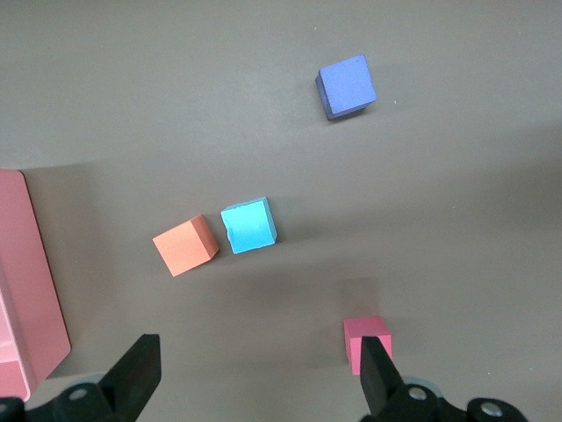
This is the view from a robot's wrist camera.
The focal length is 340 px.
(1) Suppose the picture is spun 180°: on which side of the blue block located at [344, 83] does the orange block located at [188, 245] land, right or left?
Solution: right
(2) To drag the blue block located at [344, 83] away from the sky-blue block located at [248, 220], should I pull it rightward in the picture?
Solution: yes
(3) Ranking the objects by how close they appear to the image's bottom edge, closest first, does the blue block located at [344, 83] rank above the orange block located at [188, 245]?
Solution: no
